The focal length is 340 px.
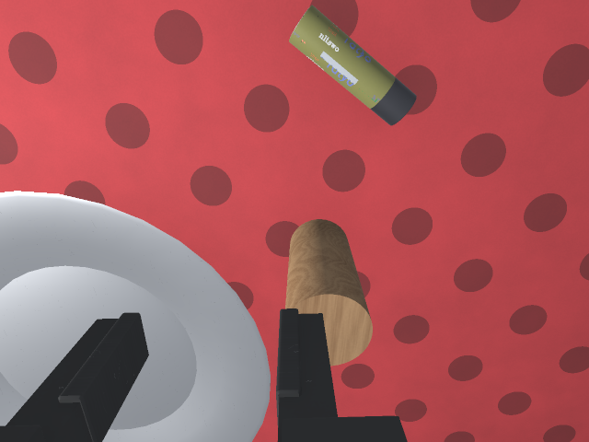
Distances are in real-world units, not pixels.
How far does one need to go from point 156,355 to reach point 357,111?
21.0cm

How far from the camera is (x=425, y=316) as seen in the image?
0.751 ft

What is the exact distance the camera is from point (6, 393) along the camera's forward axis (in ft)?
0.837

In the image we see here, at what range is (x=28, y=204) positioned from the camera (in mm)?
184

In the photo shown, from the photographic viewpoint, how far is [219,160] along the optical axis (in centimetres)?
19.2

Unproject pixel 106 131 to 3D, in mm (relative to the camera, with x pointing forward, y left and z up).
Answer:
(188, 103, 49)

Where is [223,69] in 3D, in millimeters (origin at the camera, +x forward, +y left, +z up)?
(175, 37, 78)

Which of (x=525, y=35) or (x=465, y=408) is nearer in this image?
(x=525, y=35)

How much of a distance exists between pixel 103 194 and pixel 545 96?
0.815 ft

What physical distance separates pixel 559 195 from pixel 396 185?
9.4 centimetres

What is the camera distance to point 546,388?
25.0 cm

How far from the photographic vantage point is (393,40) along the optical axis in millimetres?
168

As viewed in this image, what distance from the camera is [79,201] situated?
0.181 m

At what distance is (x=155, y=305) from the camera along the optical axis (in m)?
0.225

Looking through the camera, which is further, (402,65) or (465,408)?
(465,408)

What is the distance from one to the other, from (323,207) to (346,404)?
0.528 feet

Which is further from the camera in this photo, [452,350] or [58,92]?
[452,350]
